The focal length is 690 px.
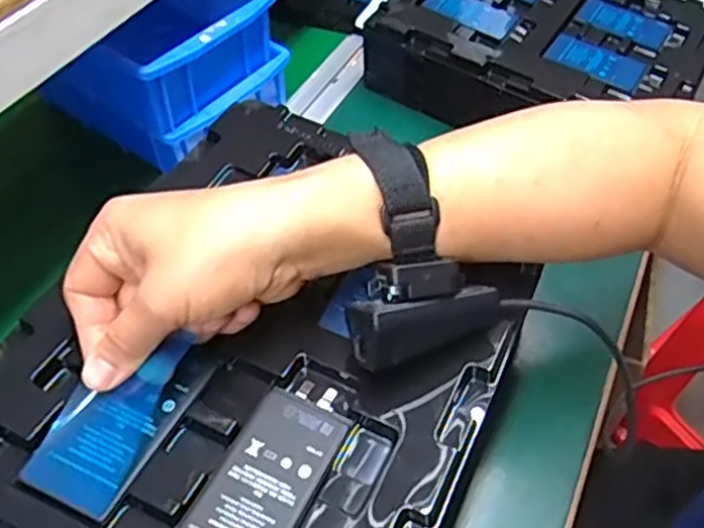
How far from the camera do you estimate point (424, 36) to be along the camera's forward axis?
573mm

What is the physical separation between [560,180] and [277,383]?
0.557 feet

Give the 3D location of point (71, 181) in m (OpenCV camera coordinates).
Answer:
(-0.260, -0.080, 0.690)

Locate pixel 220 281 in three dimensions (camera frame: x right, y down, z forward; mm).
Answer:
(-54, 6, 303)

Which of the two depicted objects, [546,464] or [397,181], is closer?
[397,181]

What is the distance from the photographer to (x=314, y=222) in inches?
12.14

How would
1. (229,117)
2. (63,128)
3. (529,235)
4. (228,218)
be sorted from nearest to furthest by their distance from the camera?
1. (228,218)
2. (529,235)
3. (229,117)
4. (63,128)

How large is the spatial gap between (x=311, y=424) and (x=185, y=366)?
0.224 ft

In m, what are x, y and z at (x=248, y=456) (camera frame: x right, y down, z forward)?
(-0.044, 0.085, 0.325)

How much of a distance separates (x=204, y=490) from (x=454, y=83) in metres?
0.385

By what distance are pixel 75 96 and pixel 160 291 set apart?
1.036ft

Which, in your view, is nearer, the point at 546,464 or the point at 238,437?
the point at 238,437

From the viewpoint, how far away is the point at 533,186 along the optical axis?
325 mm

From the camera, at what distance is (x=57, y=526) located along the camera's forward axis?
30.3cm

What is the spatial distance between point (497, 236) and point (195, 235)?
14.0 centimetres

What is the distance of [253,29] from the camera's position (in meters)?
0.535

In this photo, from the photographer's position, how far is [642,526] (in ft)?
1.586

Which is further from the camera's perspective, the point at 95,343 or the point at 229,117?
the point at 229,117

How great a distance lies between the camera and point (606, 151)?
33.0 centimetres

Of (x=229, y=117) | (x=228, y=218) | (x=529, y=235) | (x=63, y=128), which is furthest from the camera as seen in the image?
(x=63, y=128)

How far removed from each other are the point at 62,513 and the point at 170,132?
0.284 m

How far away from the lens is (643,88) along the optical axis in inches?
21.49

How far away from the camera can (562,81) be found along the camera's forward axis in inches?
21.00
